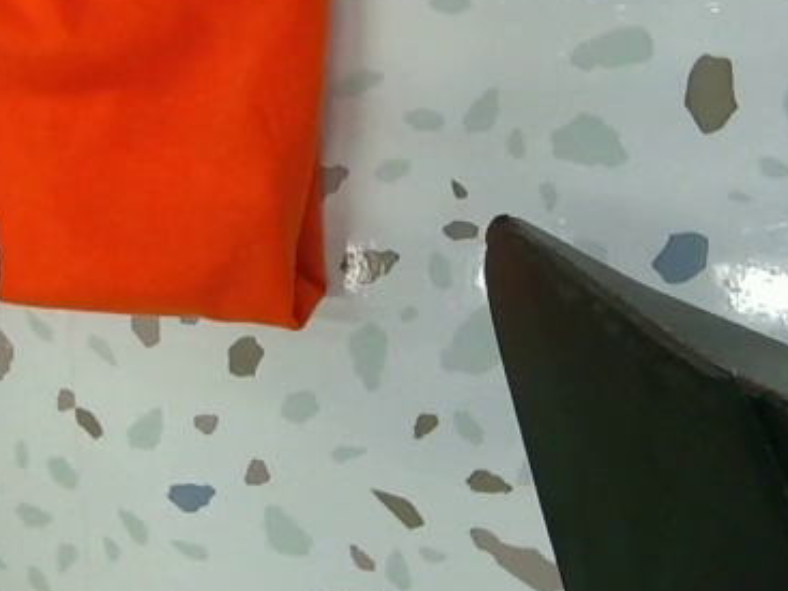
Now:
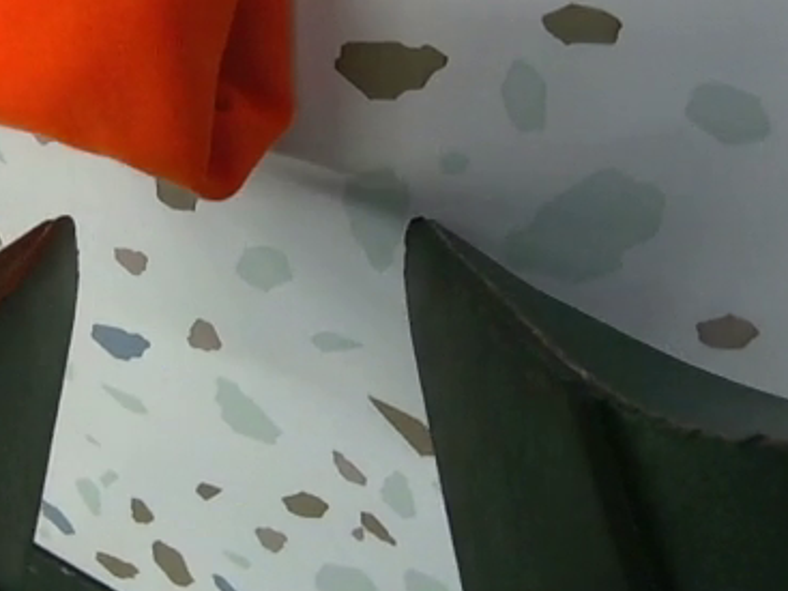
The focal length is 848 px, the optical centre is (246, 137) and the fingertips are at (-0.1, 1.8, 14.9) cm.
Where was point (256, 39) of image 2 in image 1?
[305, 249]
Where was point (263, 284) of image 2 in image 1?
[299, 420]
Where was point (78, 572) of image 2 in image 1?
out of view
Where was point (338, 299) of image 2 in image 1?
[350, 418]
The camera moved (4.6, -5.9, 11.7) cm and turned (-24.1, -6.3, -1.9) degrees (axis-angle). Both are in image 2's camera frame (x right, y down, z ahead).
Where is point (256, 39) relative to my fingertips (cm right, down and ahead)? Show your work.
In image 1: (305, 249)
Lens distortion: small
Without the rotation = (305, 249) rotated by (24.1, 6.3, 1.9) degrees = (407, -113)
Shift in y = -113 - 39 = -152 px
Pixels from centre = -113 - 137 = -250 px
Depth = (focal length * move down - pixels from centre * move ahead) / shift = (848 * (-5.9) - (-250) * 11.7) / (-152) = (-5003.2 - (-2925)) / (-152) = -2078.2 / (-152) = 13.7 cm
Right of the camera = (x - centre x) * depth / focal length = (256 - 246) * 13.7 / 848 = 0.2 cm
Down from the camera = (y - centre y) * depth / focal length = (39 - 137) * 13.7 / 848 = -1.6 cm
From the fingertips = (right, down, depth) - fingertips = (0.2, -1.6, 13.7) - (-0.1, 1.8, 14.9) = (0.3, -3.4, -1.2) cm
Is that point where the fingertips would close? no
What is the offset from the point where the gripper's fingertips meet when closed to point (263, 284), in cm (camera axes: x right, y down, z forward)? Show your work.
In image 1: (299, 420)
Lens distortion: small
Without the rotation = (299, 420) rotated by (24.1, 6.3, 1.9) degrees = (387, 57)
Shift in y = 57 - 284 = -227 px
Pixels from centre = 57 - 137 = -80 px
Depth = (focal length * move down - pixels from centre * move ahead) / shift = (848 * (-5.9) - (-80) * 11.7) / (-227) = (-5003.2 - (-936)) / (-227) = -4067.2 / (-227) = 17.9 cm
Right of the camera = (x - centre x) * depth / focal length = (263 - 246) * 17.9 / 848 = 0.4 cm
Down from the camera = (y - centre y) * depth / focal length = (284 - 137) * 17.9 / 848 = 3.1 cm
From the fingertips = (right, down, depth) - fingertips = (0.4, 3.1, 17.9) - (-0.1, 1.8, 14.9) = (0.5, 1.3, 3.0) cm
Is that point where the fingertips would close? no
